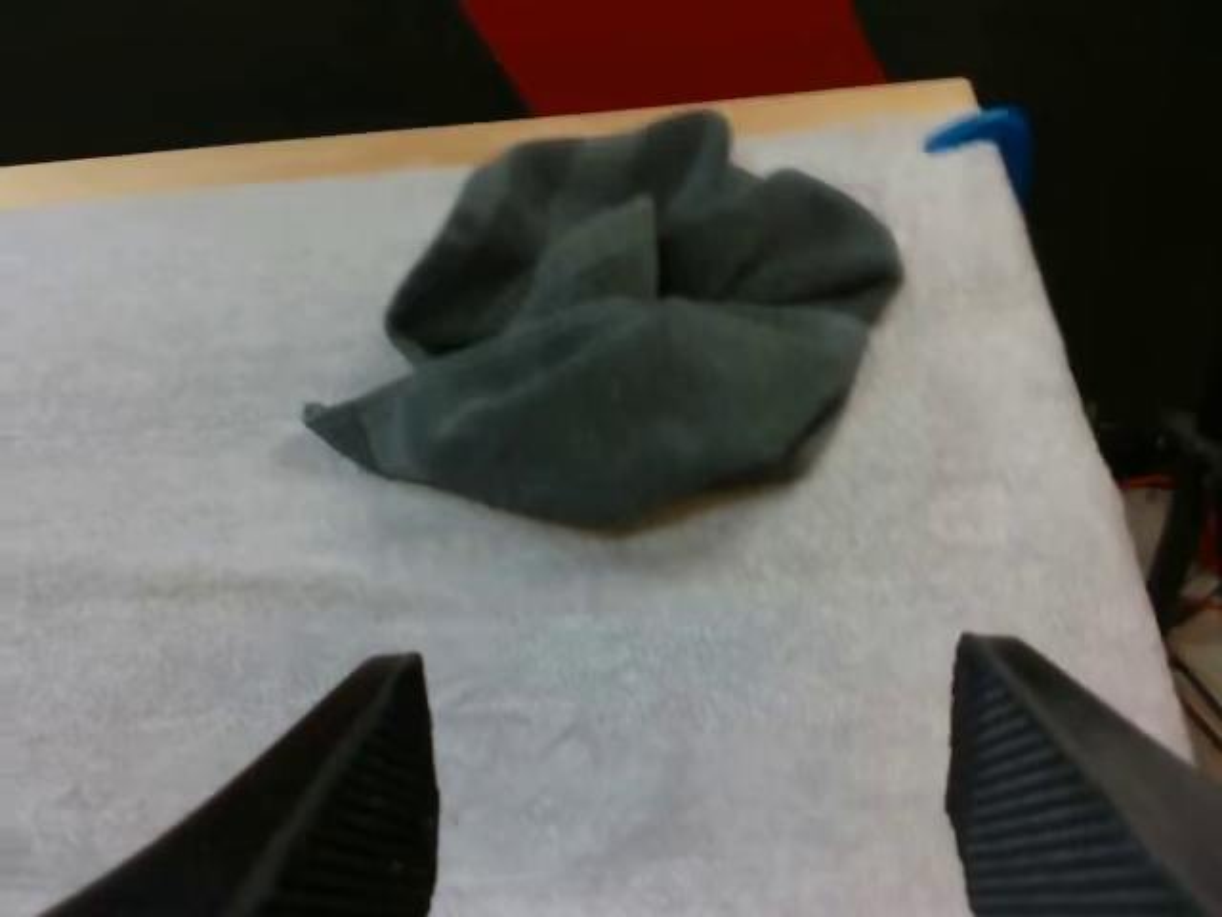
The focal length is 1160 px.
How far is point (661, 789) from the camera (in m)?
0.414
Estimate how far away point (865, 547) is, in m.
0.470
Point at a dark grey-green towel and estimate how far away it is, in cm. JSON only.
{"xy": [631, 323], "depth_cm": 47.4}
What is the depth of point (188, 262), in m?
0.648
